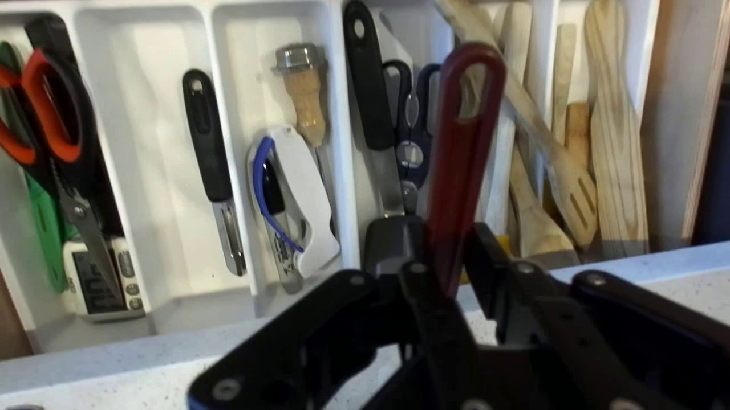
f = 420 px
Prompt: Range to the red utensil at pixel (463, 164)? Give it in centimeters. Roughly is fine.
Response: It's 14 centimeters away.

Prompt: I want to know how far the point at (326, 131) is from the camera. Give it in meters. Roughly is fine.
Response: The depth is 0.38 meters.

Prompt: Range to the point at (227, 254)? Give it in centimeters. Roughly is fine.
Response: That's 40 centimeters.

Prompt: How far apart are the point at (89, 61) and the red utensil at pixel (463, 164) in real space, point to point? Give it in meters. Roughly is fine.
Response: They're about 0.30 meters apart.

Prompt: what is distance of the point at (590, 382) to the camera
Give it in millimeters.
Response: Its depth is about 74 millimeters.

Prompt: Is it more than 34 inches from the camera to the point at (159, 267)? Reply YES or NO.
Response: NO

